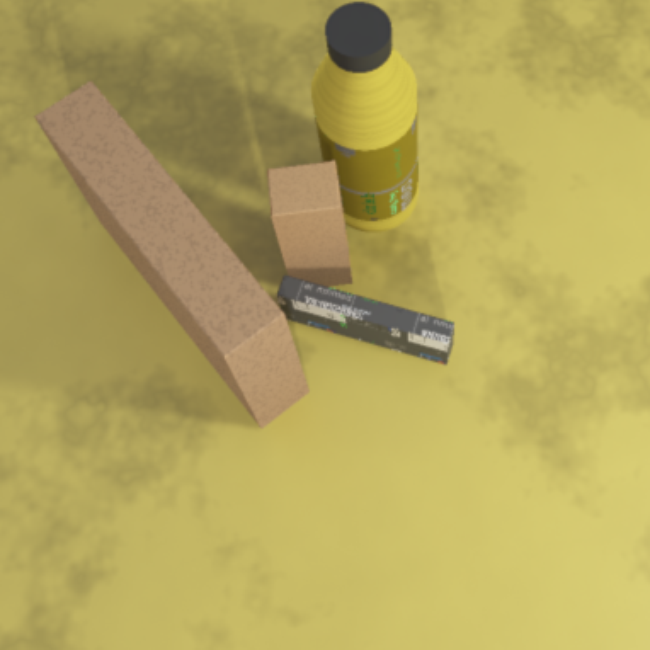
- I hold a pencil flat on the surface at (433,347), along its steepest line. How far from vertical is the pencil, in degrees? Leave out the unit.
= 1
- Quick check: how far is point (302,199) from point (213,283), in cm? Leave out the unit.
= 6.6
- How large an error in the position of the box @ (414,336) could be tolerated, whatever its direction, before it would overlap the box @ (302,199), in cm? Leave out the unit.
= 0.5
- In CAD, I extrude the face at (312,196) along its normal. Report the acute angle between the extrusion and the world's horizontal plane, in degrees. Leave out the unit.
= 90
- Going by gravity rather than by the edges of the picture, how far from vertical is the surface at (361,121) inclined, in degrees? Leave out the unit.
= 22
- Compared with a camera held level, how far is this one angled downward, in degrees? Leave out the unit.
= 69
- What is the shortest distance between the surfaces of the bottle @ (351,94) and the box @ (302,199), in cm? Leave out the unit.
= 0.9
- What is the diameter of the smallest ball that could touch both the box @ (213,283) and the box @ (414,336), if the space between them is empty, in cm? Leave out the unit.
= 1.4
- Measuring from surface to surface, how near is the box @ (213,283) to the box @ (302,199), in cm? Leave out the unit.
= 2.8
